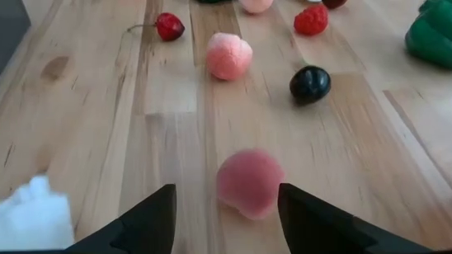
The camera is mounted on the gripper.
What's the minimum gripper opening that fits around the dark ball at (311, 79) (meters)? About 0.025 meters.
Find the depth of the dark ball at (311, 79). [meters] It's roughly 0.168 meters from the lens.
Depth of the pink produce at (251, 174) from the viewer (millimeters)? The depth is 120 millimeters.
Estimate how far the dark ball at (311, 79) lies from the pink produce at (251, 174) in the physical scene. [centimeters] It comes to 8.6 centimeters.
